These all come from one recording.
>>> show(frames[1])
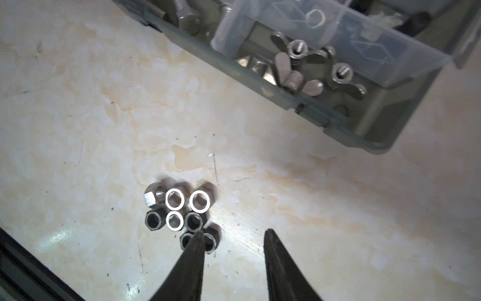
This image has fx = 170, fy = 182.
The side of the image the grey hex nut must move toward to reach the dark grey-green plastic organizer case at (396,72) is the right.
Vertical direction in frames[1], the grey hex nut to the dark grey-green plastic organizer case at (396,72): up.
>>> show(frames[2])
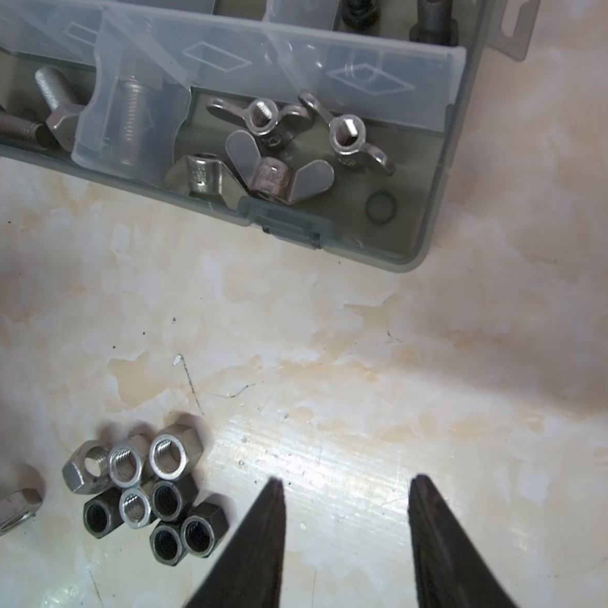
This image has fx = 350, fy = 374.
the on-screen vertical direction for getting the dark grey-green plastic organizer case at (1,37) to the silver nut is down
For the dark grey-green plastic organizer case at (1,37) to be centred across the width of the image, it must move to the right.
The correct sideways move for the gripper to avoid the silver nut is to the right.
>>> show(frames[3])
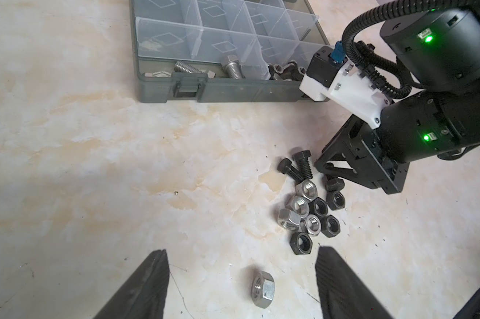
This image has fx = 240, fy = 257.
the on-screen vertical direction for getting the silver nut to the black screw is up
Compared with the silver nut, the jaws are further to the left in the image.
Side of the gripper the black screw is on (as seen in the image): right
